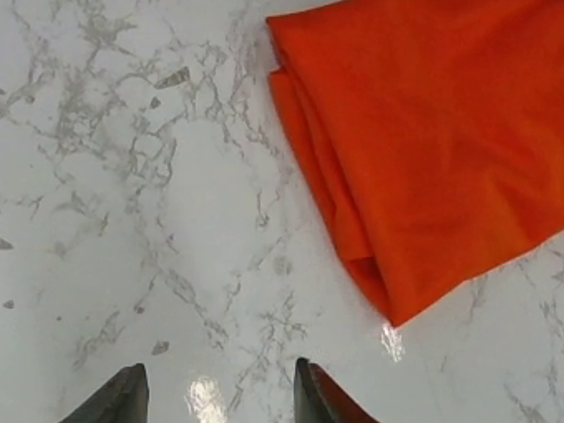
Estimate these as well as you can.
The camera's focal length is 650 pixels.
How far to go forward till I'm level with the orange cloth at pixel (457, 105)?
The orange cloth at pixel (457, 105) is 28.4cm ahead.
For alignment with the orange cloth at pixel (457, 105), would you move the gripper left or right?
The orange cloth at pixel (457, 105)? right.
